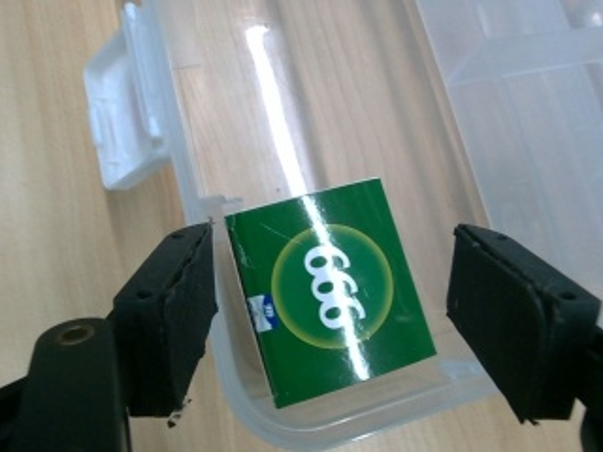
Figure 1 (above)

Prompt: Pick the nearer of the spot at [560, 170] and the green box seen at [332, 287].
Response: The green box seen at [332, 287]

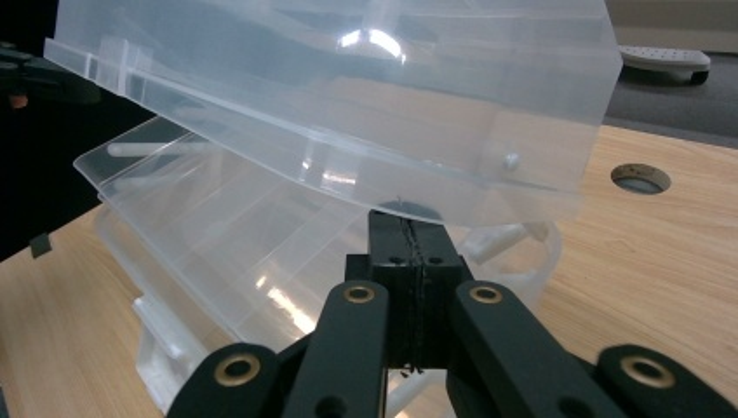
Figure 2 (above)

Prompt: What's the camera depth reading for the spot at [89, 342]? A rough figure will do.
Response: 14 inches

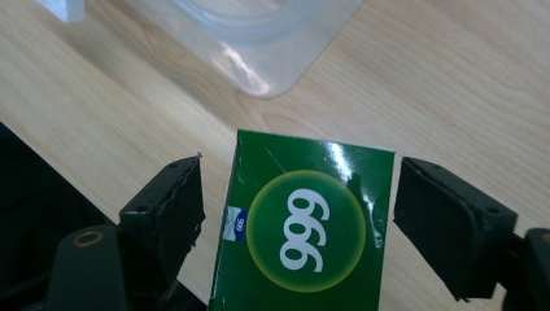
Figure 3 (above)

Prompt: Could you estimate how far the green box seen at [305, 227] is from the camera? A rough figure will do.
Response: 5 inches

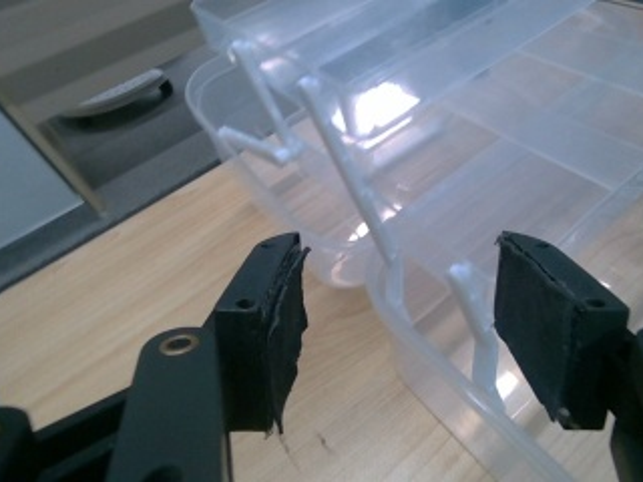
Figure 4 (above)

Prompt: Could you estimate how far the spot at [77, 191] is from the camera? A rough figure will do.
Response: 54 inches

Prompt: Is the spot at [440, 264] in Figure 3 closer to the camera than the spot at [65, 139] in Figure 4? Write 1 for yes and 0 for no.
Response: 1

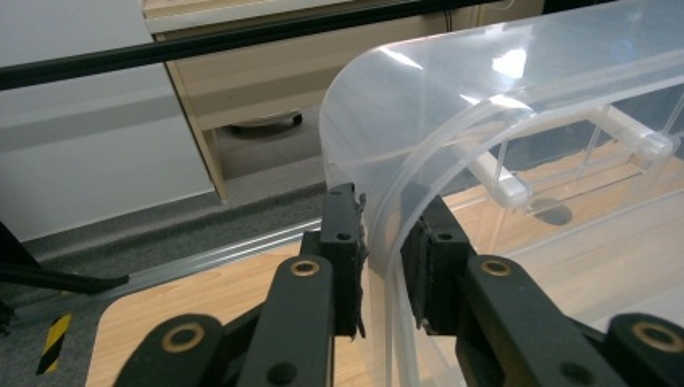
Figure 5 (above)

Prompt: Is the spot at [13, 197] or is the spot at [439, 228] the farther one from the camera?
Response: The spot at [13, 197]

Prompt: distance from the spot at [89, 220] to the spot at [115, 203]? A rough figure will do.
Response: 5 inches

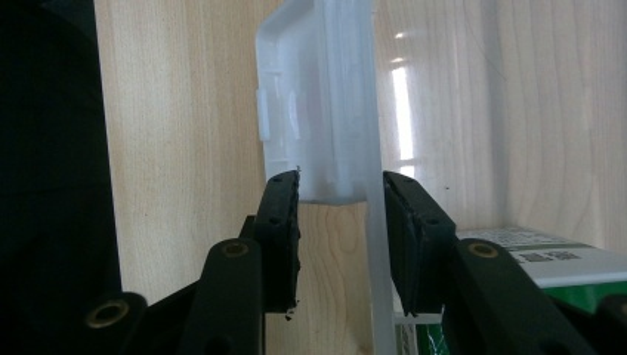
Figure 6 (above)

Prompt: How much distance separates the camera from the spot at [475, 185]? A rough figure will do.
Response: 7 inches

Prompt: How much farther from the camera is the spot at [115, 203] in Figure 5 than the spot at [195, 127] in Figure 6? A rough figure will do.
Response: 45 inches

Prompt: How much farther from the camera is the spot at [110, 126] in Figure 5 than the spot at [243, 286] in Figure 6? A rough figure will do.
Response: 43 inches

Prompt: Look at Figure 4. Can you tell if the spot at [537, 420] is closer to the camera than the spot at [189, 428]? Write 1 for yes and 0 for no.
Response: 0

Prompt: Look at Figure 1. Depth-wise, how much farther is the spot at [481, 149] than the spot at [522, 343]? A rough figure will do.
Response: 9 inches

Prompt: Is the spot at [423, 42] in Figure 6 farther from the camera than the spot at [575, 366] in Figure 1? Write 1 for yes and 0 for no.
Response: 1

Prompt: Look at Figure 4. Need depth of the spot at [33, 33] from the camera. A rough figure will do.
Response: 44 inches

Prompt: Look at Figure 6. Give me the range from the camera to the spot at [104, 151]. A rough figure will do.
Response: 9 inches

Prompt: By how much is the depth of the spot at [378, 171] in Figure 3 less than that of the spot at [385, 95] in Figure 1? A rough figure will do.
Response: 6 inches

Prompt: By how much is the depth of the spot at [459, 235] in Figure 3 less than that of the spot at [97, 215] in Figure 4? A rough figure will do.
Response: 54 inches

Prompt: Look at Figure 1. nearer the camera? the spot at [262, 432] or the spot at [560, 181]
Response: The spot at [262, 432]

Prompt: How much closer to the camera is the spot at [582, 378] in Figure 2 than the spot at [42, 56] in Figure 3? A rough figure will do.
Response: 7 inches

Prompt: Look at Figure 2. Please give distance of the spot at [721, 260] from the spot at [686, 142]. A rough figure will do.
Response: 7 inches

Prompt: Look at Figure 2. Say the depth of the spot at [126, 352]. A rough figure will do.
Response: 13 inches

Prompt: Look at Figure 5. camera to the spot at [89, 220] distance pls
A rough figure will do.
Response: 52 inches

